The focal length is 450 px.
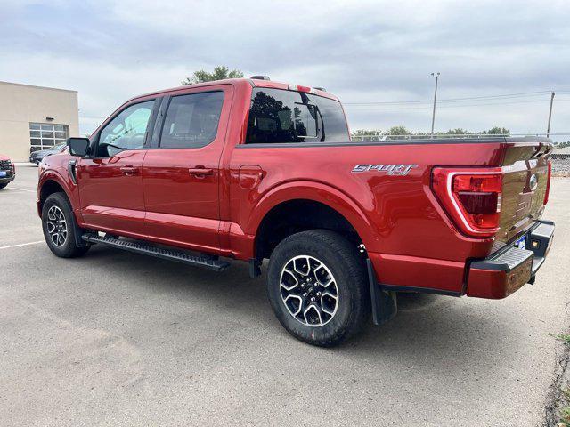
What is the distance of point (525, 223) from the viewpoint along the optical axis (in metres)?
3.32

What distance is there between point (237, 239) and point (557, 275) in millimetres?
3851

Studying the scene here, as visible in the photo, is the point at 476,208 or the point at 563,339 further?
the point at 563,339

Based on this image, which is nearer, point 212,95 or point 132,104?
point 212,95

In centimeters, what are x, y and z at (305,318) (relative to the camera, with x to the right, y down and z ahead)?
(16, 79, 340)

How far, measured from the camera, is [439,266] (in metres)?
2.72

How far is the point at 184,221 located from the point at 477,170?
258cm

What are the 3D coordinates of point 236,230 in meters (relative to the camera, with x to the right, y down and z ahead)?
(-0.41, 0.15, 3.79)

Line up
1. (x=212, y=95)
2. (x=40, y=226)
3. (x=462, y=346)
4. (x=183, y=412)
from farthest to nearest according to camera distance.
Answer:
(x=40, y=226), (x=212, y=95), (x=462, y=346), (x=183, y=412)

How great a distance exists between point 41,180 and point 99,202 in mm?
1429

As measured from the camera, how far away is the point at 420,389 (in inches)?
111

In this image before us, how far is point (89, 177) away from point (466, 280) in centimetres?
416

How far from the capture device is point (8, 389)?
277cm

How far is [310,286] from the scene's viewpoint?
11.0 ft

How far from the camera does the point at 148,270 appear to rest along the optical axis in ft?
17.5

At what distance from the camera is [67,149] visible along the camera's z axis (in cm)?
569

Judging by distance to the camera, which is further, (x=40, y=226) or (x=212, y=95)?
(x=40, y=226)

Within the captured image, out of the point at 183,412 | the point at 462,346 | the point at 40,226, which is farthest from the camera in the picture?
the point at 40,226

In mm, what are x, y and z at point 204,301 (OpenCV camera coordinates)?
(-771, 839, 4336)

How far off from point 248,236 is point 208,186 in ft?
1.89

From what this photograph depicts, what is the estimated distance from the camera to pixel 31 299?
4348mm

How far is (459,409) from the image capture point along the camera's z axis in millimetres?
2588

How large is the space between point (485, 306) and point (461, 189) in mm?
2096
